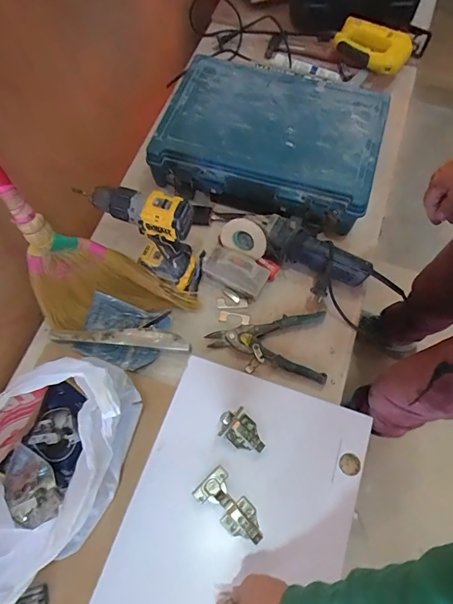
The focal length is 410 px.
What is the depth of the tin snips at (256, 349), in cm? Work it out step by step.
Endpoints: (204, 336), (326, 381)
Real size: about 25.0 cm
Size in the image = sqrt((326 - 204)^2 + (381 - 336)^2) = 130 px
Distance from the camera = focal length * real size / size in the image = 410 * 25.0 / 130 = 78.8 cm
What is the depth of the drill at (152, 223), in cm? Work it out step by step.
Endpoints: (97, 187), (196, 292)
Real size: about 26.3 cm
Size in the image = sqrt((196 - 97)^2 + (292 - 187)^2) = 144 px
Distance from the camera = focal length * real size / size in the image = 410 * 26.3 / 144 = 74.9 cm
